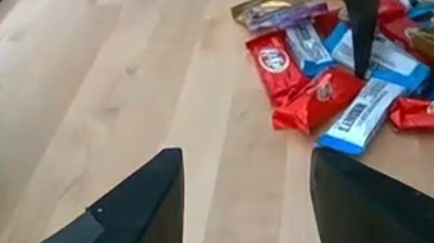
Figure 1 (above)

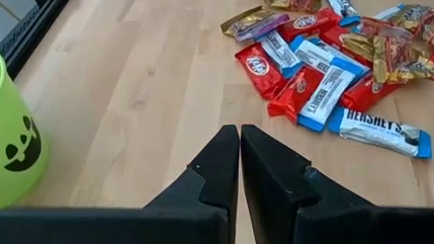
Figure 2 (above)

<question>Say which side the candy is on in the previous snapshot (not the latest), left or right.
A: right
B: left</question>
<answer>A</answer>
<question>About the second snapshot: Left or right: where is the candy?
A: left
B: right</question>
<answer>B</answer>
